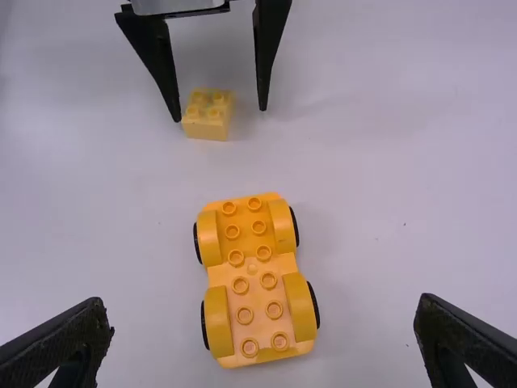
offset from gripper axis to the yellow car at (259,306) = 1 mm left / 51 mm down
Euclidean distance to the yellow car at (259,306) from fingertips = 74 mm
